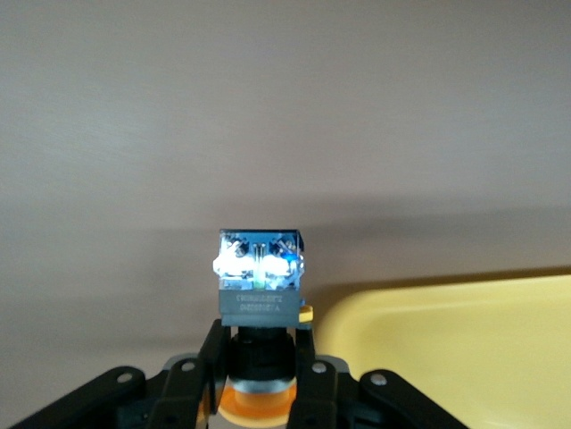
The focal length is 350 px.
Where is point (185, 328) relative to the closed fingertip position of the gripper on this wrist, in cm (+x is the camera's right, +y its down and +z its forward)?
(-5.9, 1.7, 7.1)

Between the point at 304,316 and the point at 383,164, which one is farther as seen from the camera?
the point at 383,164

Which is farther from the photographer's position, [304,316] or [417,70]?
[417,70]

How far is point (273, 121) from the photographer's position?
0.223 metres

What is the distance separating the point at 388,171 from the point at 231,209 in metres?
0.108

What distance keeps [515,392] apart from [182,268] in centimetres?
26.6

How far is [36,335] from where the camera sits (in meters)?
0.227

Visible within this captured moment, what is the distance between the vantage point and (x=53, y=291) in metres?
0.224

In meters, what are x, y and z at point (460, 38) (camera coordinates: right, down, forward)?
(0.114, -0.117, 0.226)

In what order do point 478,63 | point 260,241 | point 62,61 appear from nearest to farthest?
point 260,241, point 62,61, point 478,63

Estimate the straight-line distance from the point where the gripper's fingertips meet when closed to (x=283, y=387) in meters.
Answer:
0.035

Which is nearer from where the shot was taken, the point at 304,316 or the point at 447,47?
the point at 304,316

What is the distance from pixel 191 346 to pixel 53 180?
0.458ft

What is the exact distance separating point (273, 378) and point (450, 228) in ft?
0.562

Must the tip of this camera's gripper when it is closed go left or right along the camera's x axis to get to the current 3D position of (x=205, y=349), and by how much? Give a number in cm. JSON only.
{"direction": "left", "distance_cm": 2.1}

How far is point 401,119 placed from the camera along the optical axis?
0.229m

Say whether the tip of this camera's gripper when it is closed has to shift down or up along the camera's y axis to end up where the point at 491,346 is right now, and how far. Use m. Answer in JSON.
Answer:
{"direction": "down", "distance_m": 0.037}

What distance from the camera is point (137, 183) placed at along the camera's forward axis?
0.220 meters

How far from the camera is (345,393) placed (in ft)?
0.361

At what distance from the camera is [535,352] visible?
0.849 ft

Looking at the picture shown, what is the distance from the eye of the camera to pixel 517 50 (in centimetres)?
23.0

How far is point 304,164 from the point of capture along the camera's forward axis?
22.8 cm

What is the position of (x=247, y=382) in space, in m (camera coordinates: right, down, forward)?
(-0.015, 0.063, 0.129)

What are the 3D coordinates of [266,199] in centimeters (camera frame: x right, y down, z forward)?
(-1.4, -1.1, 22.8)

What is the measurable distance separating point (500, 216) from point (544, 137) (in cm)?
6.3

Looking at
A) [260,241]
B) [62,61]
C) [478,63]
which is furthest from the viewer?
[478,63]

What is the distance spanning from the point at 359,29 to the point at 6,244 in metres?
0.264
